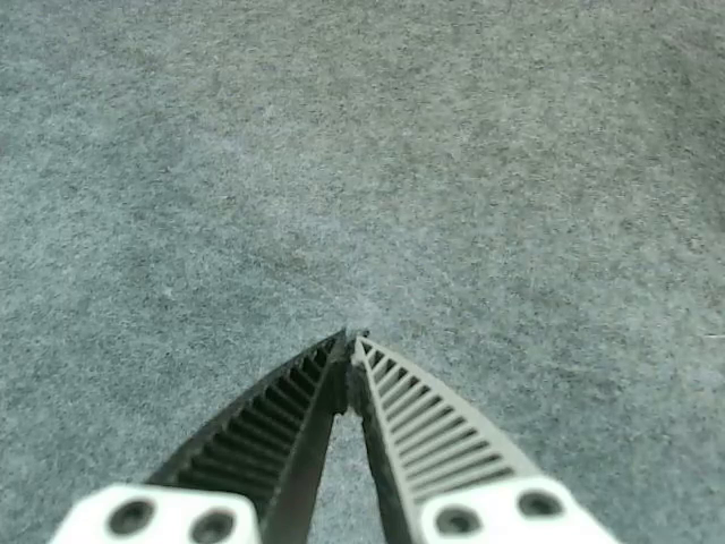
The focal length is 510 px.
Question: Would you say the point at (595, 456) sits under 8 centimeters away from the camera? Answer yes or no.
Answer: no

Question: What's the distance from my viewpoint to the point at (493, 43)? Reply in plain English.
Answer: 29.0 centimeters from the camera.

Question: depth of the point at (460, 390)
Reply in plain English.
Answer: About 20.4 centimeters.

